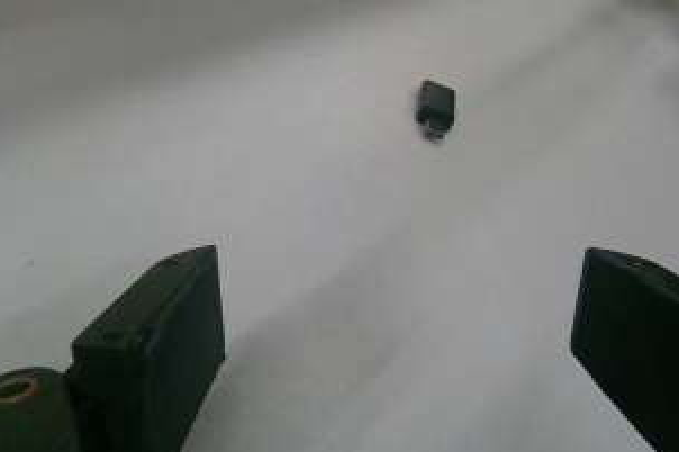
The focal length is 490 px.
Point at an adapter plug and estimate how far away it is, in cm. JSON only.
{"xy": [437, 109], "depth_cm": 18.9}
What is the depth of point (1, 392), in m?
0.062
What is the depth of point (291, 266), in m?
0.143
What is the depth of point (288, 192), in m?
0.156
